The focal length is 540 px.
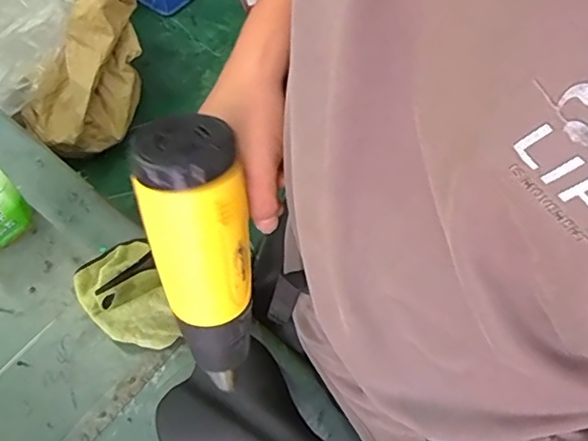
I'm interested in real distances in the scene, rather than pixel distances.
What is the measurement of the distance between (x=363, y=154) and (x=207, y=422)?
40.8 centimetres

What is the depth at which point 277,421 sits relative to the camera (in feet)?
1.845

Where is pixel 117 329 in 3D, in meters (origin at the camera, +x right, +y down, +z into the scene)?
(-0.220, 0.136, 0.656)

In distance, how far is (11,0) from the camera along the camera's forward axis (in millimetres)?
1671

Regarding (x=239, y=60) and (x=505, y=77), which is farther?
(x=239, y=60)

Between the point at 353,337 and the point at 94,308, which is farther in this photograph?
the point at 94,308

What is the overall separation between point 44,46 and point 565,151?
1725 millimetres

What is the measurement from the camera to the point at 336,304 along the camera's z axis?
0.358 m

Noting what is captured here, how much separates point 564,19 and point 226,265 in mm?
272

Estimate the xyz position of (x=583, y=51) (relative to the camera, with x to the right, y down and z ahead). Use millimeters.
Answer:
(75, -44, 149)

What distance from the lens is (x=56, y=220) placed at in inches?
30.92

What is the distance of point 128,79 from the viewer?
1567 mm

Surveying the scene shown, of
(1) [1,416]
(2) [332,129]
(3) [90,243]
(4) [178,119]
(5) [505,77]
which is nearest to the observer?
(5) [505,77]

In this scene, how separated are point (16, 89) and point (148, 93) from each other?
420 mm

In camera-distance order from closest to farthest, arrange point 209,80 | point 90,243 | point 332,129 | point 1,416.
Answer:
1. point 332,129
2. point 1,416
3. point 90,243
4. point 209,80

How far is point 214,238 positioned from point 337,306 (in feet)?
0.302

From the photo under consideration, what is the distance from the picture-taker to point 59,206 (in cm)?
79.5

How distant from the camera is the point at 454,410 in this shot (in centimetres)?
38.6

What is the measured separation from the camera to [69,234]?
2.557 feet

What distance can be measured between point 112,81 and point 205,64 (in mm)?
414

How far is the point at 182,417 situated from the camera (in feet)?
1.920

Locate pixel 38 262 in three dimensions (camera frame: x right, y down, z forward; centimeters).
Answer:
(-37.1, 6.1, 75.0)

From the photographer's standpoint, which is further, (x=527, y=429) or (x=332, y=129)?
(x=527, y=429)
